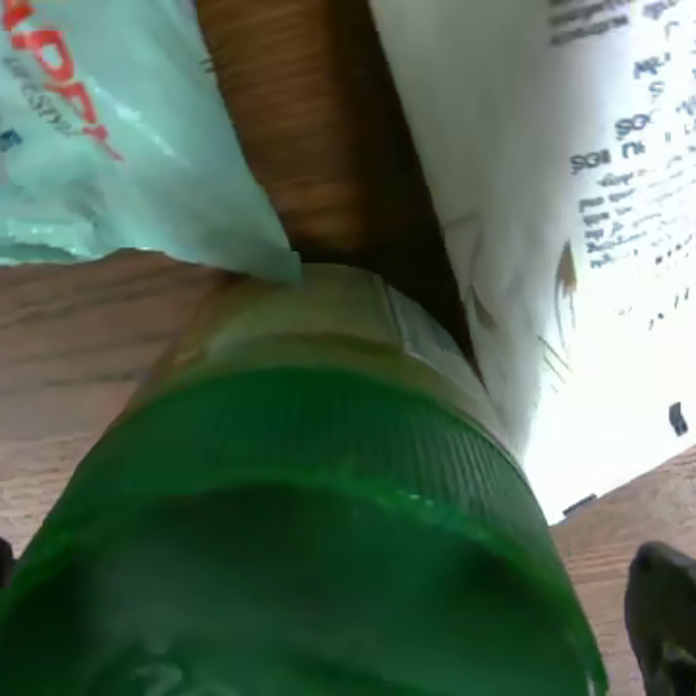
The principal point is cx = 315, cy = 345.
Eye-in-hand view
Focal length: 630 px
From the gripper's fingertips, what is the position of the green-capped plastic bottle, in millimeters? Axes: x right, y down, z forward. -> (-3, -19, -38)
The white printed pouch's position minus the fingertip position, in camera axes x right, y down, z forward, units of millimeters: what is it? -> (44, -53, -8)
the fingertips are the origin. camera axes are x right, y down, z forward. where is the mint-green soft packet, in millimeters? -> (-36, -64, -9)
